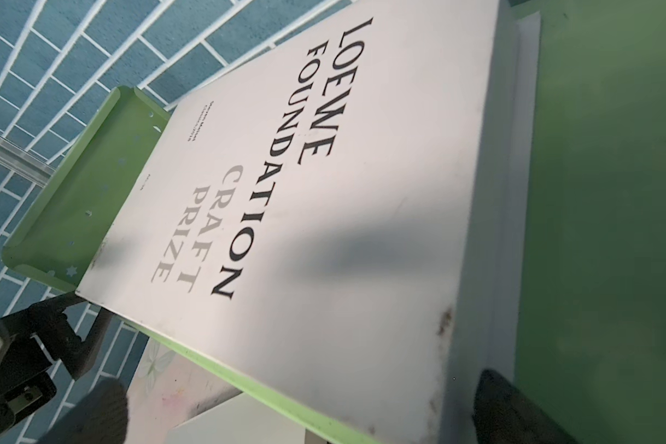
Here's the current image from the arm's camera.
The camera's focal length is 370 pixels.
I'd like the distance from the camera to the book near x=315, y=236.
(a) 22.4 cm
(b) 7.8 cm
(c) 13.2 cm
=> c
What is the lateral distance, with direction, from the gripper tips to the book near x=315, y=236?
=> 0.9 cm to the right
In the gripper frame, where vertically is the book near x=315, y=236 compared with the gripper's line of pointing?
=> 1.2 cm up
